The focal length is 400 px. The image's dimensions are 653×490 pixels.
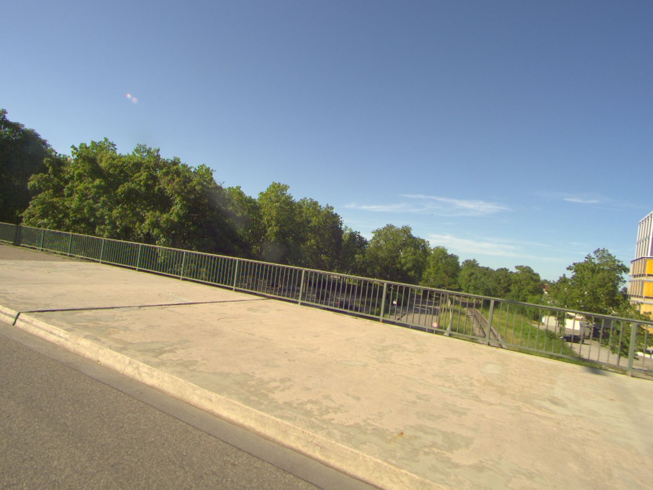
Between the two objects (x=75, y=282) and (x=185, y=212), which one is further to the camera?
(x=185, y=212)

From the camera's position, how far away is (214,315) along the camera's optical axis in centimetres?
773

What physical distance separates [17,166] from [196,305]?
97.0 ft

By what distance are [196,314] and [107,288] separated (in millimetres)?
3154

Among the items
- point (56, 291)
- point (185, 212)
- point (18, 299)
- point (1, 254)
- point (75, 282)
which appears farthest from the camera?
point (185, 212)

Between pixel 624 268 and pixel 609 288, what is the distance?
21.6 feet

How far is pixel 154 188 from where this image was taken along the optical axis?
19674mm

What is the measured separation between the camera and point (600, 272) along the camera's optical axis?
7949cm

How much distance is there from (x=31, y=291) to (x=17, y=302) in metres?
1.36

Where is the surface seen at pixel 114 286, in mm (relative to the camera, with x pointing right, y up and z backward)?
(-5224, -995, -9781)

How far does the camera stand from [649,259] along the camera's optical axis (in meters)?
65.6

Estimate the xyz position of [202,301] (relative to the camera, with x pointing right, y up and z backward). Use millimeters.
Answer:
(-2873, -1254, -9212)

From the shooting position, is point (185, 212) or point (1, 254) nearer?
point (1, 254)

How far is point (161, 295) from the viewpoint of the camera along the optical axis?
9298mm

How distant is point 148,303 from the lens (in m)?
8.14

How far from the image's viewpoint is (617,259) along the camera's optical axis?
80.4 m

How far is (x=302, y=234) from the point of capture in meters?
57.5

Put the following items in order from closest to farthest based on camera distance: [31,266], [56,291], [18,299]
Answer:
1. [18,299]
2. [56,291]
3. [31,266]

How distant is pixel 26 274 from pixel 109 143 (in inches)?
1741

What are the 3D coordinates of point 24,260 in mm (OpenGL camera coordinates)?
(-10268, -503, -13473)

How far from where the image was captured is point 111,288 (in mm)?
9568

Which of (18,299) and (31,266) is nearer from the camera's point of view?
(18,299)

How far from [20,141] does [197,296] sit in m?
30.9
